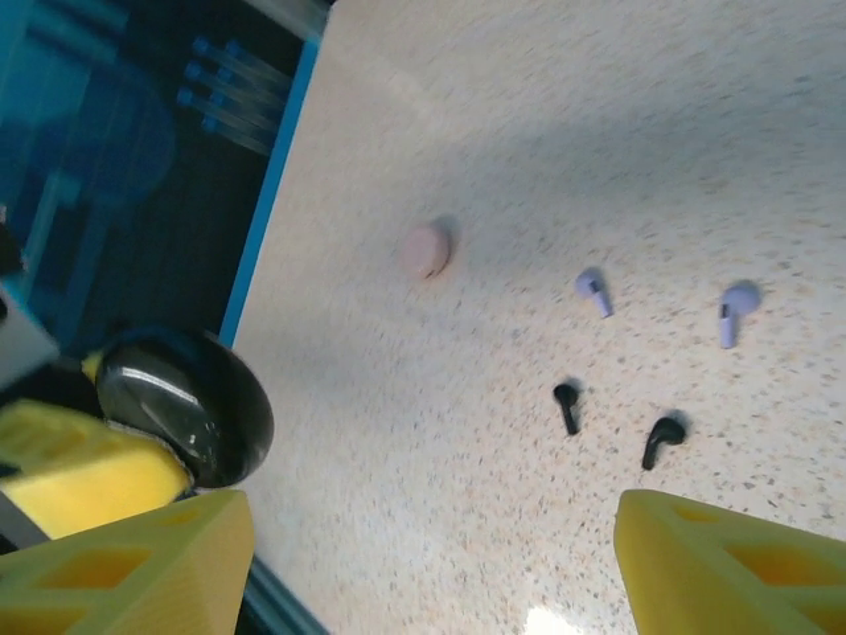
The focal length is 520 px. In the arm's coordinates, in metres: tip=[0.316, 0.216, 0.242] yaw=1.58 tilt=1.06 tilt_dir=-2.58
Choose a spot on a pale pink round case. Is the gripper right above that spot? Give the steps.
Pale pink round case: at (426, 249)
Where the gripper would land: (759, 518)
Gap right in the image ≈ -0.197 m
Gap up in the image ≈ 0.217 m
Image right, in the arm's axes = (cos(yaw), sin(yaw)) = (cos(1.58), sin(1.58)) = (-0.009, 1.000)
Image up, in the arm's axes = (-sin(yaw), cos(yaw)) = (-1.000, -0.009)
Move = gap right × image right + gap up × image up = -0.197 × (-0.009, 1.000) + 0.217 × (-1.000, -0.009) = (-0.215, -0.199) m
New position = tip + move = (0.316, 0.216) + (-0.215, -0.199) = (0.101, 0.017) m
Distance to move = √((-0.215)² + (-0.199)²) = 0.293 m
Lined up (within 0.02 m)? 0.293 ≥ 0.02, so no
